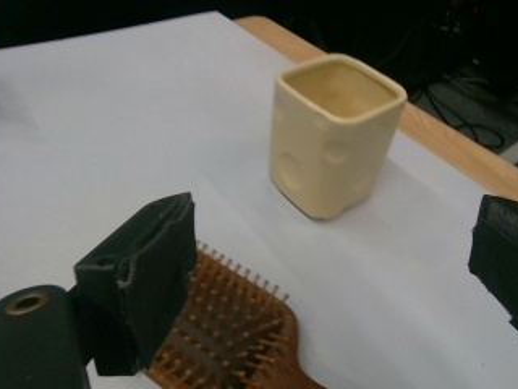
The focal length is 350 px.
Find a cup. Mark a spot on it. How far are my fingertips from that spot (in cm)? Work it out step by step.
Where the fingertips would meet: pixel (325, 214), depth ≈ 11.2 cm
Cup: pixel (339, 101), depth ≈ 31.4 cm
Ahead = object depth − fingertip depth = 31.4 − 11.2 = 20.2 cm
Right of the fingertips ≈ 2.8 cm
Down from the fingertips ≈ -8.9 cm
Straight-line distance = √(ahead² + right² + down²) = √(20.2² + 2.8² + (-8.9)²) = 22.3 cm
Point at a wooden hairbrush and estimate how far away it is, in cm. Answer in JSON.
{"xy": [230, 346], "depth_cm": 20.6}
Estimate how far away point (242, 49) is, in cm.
51.8
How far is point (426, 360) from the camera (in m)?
0.237
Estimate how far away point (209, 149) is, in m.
0.360
